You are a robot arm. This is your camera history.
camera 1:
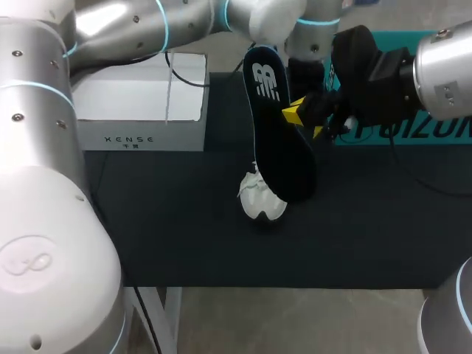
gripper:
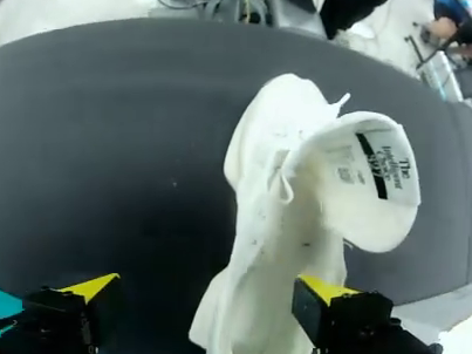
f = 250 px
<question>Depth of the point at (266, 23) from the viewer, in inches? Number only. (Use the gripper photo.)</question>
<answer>38.3</answer>
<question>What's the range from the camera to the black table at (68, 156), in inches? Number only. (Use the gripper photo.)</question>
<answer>8.8</answer>
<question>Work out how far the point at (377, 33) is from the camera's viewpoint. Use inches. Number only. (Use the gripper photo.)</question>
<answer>58.5</answer>
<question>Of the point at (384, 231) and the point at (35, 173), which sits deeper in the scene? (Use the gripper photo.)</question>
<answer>point at (35, 173)</answer>
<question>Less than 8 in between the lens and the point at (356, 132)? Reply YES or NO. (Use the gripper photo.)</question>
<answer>YES</answer>
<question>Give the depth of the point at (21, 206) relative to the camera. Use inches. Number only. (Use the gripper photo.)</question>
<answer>7.9</answer>
